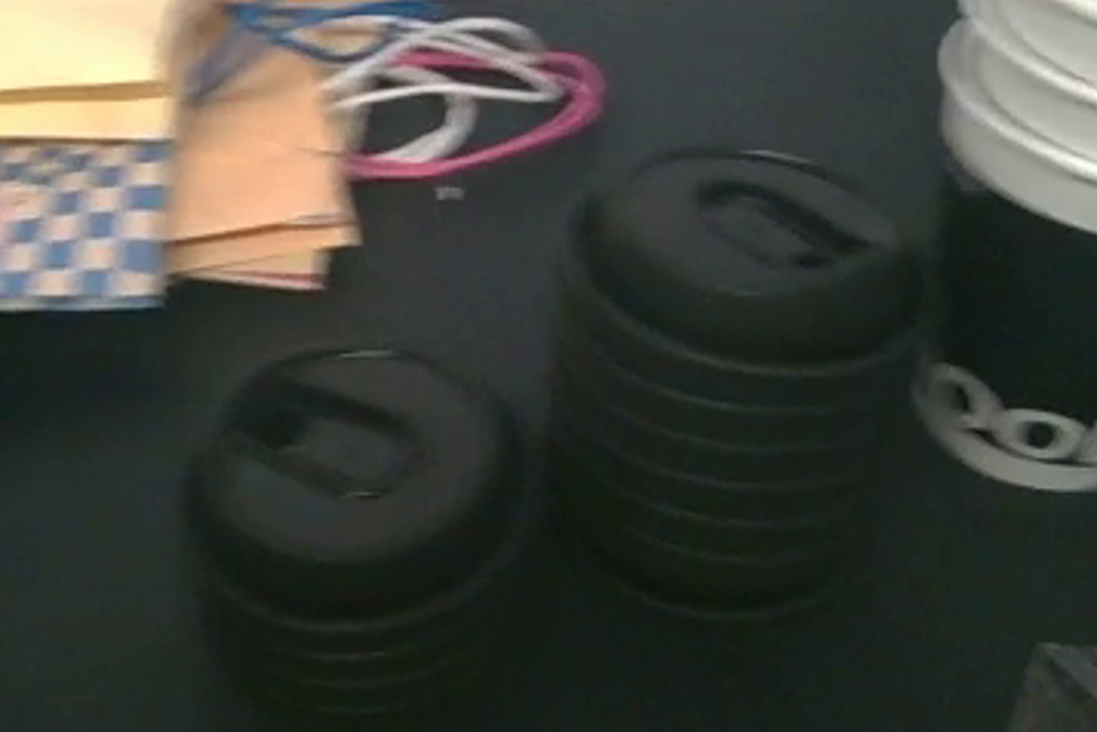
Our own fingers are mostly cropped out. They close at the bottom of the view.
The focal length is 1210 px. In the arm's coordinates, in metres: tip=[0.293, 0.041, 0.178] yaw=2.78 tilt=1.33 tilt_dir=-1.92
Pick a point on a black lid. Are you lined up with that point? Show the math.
Black lid: pixel (745, 253)
Going straight down, the gripper lands: below the picture
Offset right in the picture: about 0.061 m
Offset up in the picture: about 0.160 m
Picture right, in the arm's axes = (cos(yaw), sin(yaw)) = (cos(2.78), sin(2.78)) = (-0.935, 0.354)
Picture up, in the arm's axes = (-sin(yaw), cos(yaw)) = (-0.354, -0.935)
Move = offset right * picture right + offset up * picture up = 0.061 * (-0.935, 0.354) + 0.160 * (-0.354, -0.935) = (-0.114, -0.128) m
Goal = tip + move = (0.293, 0.041) + (-0.114, -0.128) = (0.179, -0.087) m
Distance to move = sqrt((-0.114)^2 + (-0.128)^2) = 0.171 m
Lined up (within 0.02 m)? 0.171 >= 0.02, so no
